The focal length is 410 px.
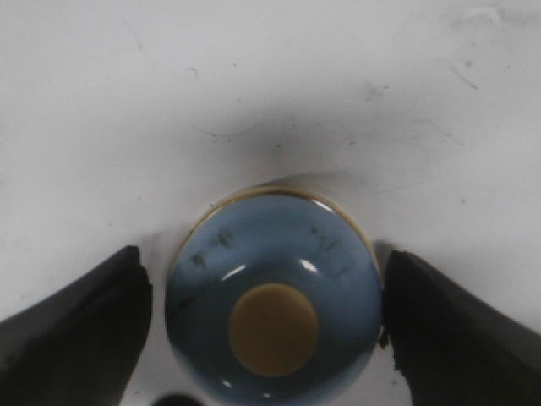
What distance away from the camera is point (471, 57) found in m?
0.136

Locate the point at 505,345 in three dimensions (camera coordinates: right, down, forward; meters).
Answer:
(0.039, 0.027, 0.070)

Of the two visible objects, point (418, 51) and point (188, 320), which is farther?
point (418, 51)

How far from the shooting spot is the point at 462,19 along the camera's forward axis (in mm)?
136

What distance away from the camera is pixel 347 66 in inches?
5.36

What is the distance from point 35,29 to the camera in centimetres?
13.7

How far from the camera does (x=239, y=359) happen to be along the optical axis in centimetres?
9.3

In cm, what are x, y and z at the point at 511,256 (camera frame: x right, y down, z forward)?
(7.8, 2.3, 13.5)

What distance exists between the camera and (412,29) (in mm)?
136

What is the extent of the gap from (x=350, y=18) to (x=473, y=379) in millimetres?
109

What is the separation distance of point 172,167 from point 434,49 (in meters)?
0.094

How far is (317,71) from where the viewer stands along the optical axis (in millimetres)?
136

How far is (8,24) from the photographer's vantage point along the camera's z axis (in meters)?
0.137

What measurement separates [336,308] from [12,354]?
63 millimetres

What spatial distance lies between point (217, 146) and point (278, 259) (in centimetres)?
5.3

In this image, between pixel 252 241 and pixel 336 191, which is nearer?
pixel 252 241

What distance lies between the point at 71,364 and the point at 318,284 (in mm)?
52

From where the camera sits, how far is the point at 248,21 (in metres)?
0.137

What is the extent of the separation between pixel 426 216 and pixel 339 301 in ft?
0.180

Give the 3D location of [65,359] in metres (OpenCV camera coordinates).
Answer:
(-0.036, 0.031, 0.074)

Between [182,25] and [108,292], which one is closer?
[108,292]
